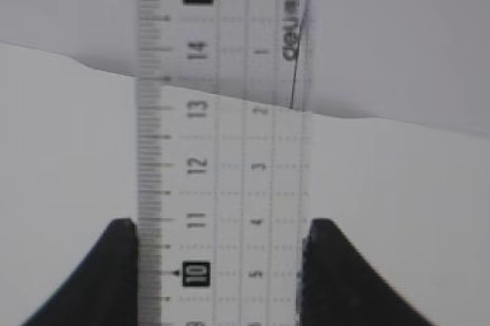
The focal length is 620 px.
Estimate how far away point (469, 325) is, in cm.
43.4
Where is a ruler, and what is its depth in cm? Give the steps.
Location: (222, 41)
Opposite edges: (139, 195), (306, 195)
Span in the image = 306 - 139 = 167 px
Actual span ≈ 3.1 cm
Distance from the camera = focal length * actual span / span in the image = 620 * 3.1 / 167 = 11.5 cm
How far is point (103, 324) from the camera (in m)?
0.084
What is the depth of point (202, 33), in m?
0.109
